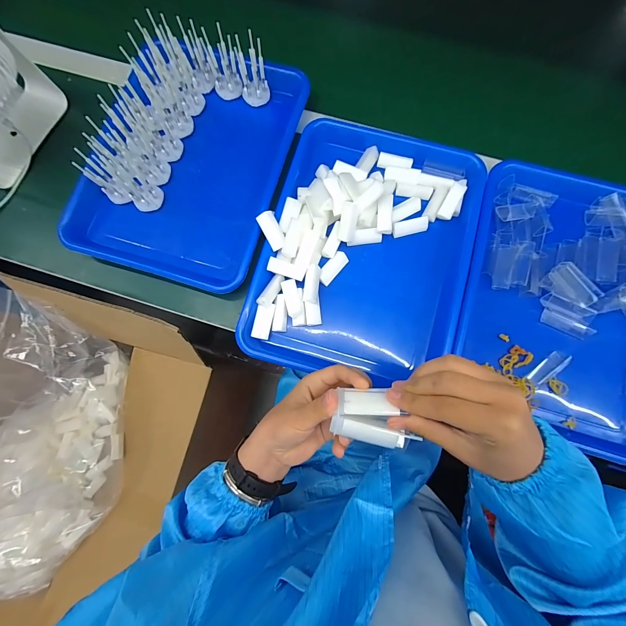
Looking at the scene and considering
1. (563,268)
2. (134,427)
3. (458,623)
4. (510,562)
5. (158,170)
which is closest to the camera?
(458,623)

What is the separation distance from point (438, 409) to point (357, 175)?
0.31m

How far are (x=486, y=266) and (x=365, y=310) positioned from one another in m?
0.16

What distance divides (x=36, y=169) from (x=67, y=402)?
41.7 centimetres

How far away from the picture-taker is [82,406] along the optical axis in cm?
58.2

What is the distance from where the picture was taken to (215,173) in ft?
1.41

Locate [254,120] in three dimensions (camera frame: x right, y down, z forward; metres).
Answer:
(-0.087, -0.285, 0.434)

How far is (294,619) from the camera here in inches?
7.27

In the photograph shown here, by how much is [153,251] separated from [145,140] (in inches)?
5.70

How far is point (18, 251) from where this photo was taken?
1.275 feet

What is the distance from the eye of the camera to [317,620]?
0.19 m

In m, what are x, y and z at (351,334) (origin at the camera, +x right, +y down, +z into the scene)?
(0.050, 0.028, 0.378)

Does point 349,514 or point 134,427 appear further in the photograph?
point 134,427

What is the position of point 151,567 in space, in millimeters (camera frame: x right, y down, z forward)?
(-137, 216, 248)

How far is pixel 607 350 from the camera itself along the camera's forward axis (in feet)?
1.18

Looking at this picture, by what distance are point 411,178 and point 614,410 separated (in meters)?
0.38

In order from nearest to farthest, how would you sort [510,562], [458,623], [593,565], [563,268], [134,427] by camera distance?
[458,623] < [593,565] < [510,562] < [563,268] < [134,427]

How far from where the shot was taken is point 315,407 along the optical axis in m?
0.25

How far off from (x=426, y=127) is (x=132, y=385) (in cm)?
108.5

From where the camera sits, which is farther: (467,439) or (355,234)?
(355,234)

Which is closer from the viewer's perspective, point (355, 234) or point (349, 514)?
point (349, 514)

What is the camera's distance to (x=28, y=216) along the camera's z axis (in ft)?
1.33

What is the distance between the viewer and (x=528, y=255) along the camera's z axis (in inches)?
14.29
